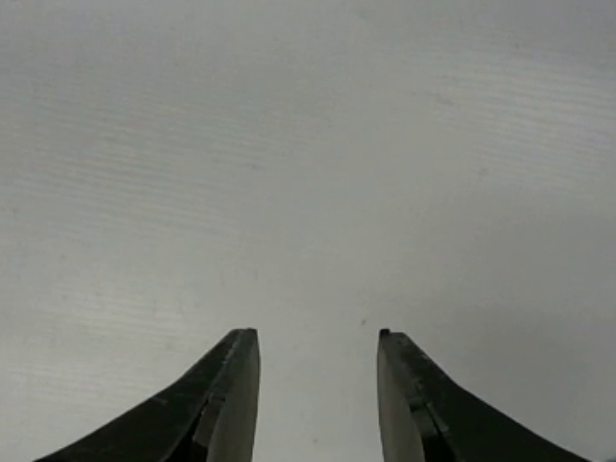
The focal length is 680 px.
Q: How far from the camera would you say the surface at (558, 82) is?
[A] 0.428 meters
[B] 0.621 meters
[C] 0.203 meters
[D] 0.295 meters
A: D
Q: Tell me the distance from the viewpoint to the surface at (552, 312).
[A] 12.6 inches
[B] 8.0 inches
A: A
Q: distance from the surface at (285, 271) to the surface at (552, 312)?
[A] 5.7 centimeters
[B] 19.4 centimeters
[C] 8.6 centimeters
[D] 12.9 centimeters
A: D
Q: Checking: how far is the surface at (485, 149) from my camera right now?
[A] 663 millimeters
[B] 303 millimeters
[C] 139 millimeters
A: B
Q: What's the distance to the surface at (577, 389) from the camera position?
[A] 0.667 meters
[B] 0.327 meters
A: B
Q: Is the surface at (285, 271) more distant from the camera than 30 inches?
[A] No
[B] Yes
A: A
